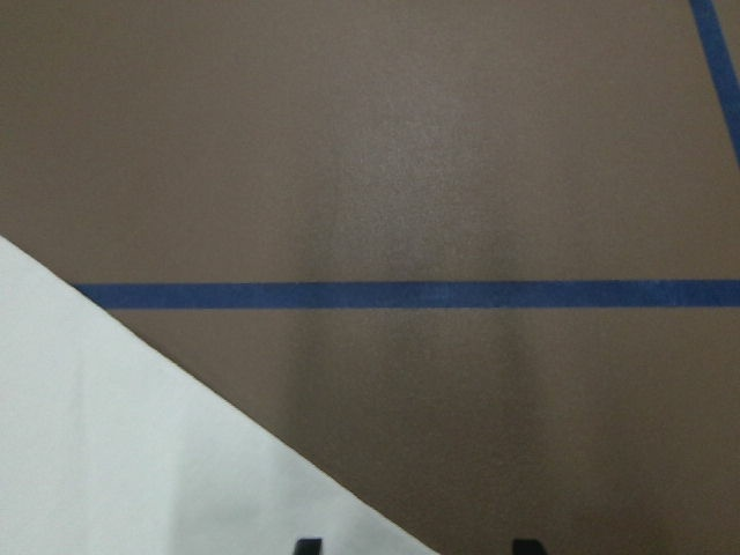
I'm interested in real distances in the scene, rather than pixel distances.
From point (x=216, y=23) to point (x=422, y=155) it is 12.1 centimeters.
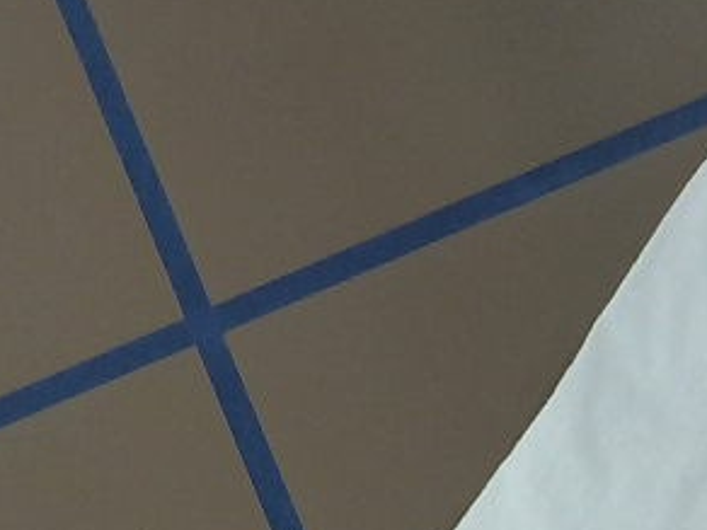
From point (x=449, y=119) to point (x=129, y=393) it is 14.5 centimeters.
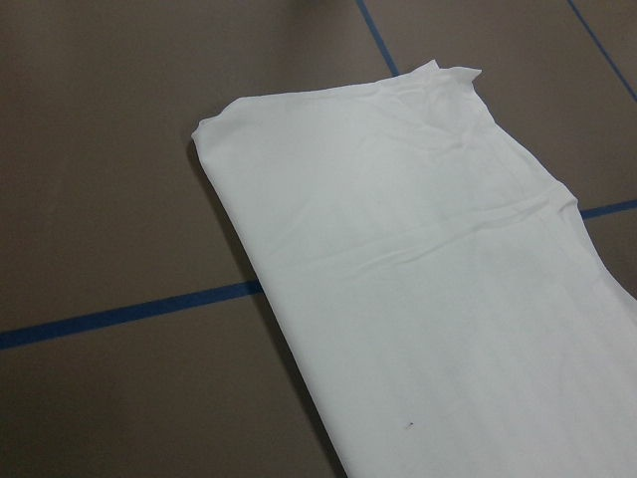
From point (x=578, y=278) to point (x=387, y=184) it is 20.2 centimeters.
